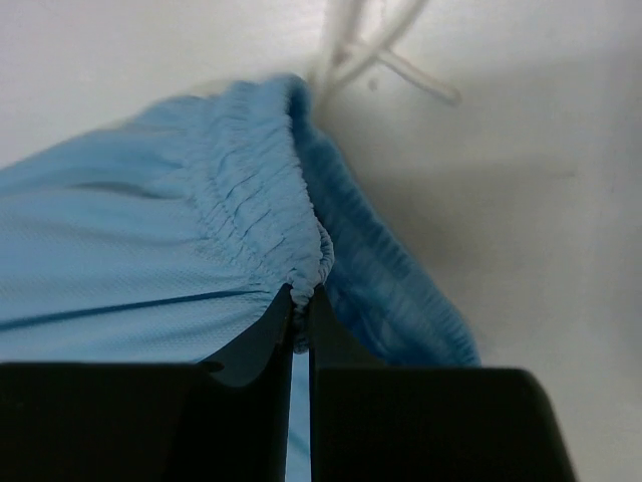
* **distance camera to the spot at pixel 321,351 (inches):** 3
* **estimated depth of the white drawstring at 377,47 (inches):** 7
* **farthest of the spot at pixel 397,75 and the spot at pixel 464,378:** spot at pixel 397,75
